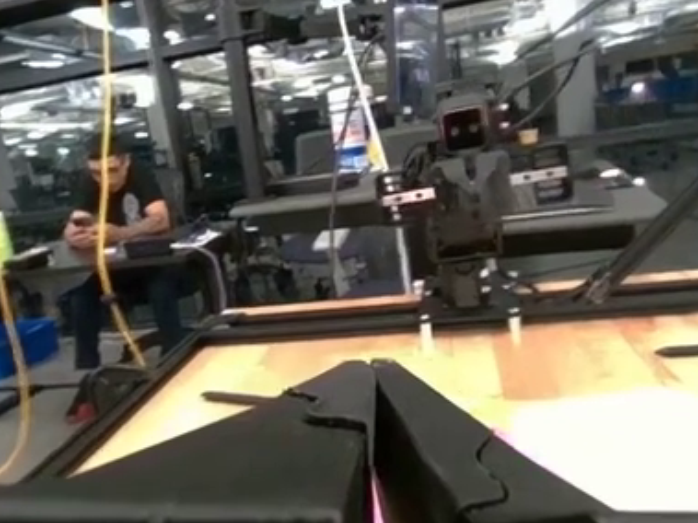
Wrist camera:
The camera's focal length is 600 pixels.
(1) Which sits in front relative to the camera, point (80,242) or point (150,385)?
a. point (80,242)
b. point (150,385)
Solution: b
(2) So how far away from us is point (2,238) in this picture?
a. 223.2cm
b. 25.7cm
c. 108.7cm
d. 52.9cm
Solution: a
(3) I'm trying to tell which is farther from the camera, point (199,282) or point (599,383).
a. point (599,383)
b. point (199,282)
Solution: b
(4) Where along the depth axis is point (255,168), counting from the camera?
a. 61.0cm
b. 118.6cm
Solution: b
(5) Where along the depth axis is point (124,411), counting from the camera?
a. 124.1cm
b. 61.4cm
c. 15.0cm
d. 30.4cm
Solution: b
